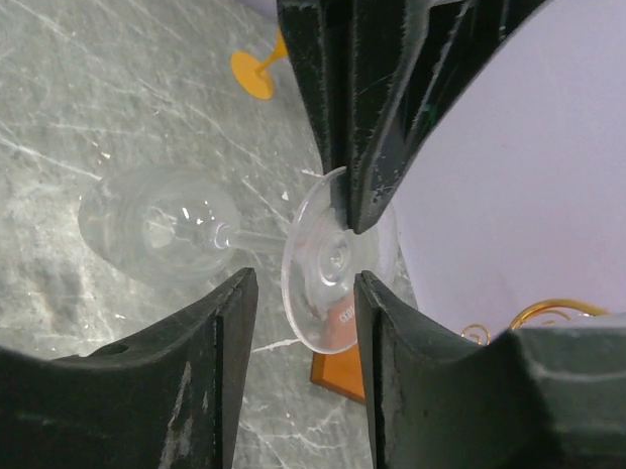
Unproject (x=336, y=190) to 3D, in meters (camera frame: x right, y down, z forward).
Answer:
(0.008, -0.016, 0.141)

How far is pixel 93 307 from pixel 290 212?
26.5cm

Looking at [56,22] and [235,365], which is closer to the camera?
[235,365]

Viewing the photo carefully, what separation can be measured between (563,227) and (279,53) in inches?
18.68

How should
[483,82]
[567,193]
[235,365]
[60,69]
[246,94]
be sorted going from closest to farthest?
[235,365] → [60,69] → [246,94] → [567,193] → [483,82]

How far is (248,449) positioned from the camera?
35.6cm

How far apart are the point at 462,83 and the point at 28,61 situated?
0.359 m

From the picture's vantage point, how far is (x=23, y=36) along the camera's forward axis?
33.4 cm

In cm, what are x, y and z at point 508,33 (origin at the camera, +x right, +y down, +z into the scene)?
(6.9, -7.1, 13.7)

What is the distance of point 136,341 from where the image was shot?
0.079 m

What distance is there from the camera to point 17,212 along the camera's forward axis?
11.30 inches

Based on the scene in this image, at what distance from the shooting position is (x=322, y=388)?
17.60 inches

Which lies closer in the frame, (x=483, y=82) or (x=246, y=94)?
(x=246, y=94)

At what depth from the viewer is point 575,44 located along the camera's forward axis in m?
0.566

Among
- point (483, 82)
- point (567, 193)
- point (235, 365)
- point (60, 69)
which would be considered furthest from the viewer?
point (483, 82)

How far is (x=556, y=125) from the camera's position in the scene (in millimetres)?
580

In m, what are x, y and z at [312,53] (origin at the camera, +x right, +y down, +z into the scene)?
(0.000, -0.057, 0.123)

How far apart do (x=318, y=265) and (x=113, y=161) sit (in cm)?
28.8

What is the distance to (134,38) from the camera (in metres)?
0.421

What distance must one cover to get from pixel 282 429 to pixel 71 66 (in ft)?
1.287

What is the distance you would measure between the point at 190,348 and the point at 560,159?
64.9 centimetres

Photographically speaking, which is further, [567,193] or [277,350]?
[567,193]

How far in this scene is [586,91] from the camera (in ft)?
1.824
